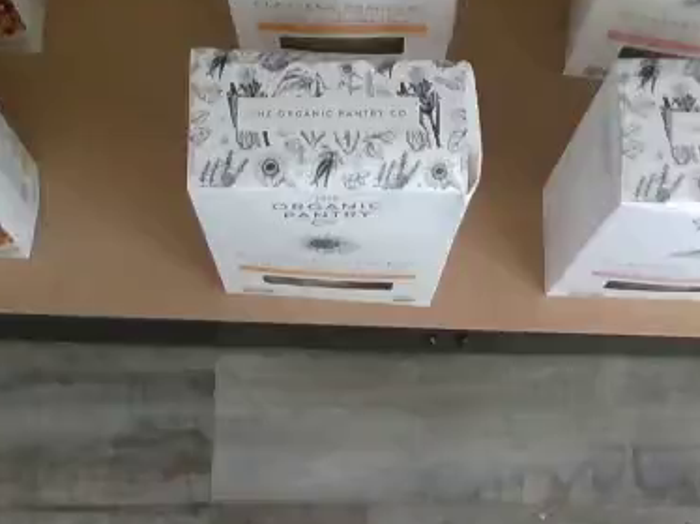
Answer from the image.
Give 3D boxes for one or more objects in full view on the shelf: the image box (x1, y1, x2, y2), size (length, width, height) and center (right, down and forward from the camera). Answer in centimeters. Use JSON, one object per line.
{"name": "white patterned box", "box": [189, 51, 481, 305], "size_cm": [12.2, 6.3, 19.2], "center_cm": [-0.8, -2.9, 56.7]}

